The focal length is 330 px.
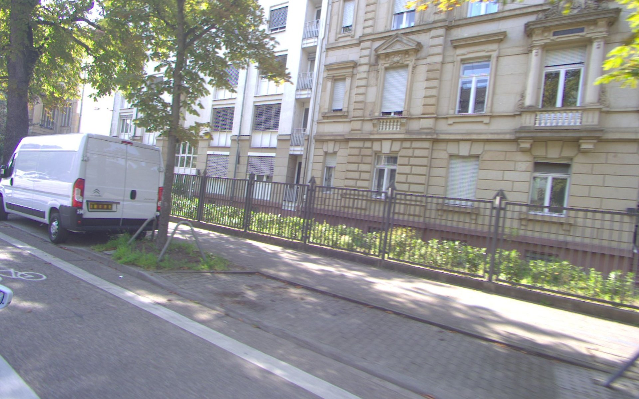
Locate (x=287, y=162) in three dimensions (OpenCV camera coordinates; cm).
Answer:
(-185, -244, 1805)

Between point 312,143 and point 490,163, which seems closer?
point 490,163

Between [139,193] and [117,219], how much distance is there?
0.77 m

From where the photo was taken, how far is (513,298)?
684 centimetres

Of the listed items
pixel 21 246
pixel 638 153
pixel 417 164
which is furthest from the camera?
pixel 417 164

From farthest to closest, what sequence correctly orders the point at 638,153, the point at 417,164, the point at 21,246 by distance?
the point at 417,164 > the point at 638,153 > the point at 21,246

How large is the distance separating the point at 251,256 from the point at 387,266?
3.49m

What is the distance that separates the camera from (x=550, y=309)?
6.32 m

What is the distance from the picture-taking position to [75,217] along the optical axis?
6945 millimetres

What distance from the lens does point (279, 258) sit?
27.4ft

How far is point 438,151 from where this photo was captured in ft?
45.3

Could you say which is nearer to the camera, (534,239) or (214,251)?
(214,251)

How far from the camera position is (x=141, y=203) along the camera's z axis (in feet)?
26.9

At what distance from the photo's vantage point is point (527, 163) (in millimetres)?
12098

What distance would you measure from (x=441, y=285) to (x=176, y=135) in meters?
6.52

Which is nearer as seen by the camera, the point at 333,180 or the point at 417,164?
the point at 417,164

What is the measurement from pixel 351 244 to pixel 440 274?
109 inches

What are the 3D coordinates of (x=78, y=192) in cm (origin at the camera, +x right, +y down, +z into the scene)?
(-520, -34, 704)

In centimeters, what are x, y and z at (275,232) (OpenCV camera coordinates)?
(-147, 75, 1068)

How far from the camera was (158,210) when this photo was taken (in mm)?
8604

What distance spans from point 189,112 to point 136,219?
297 centimetres

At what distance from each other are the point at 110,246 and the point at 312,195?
17.5 ft

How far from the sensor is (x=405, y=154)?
1437cm
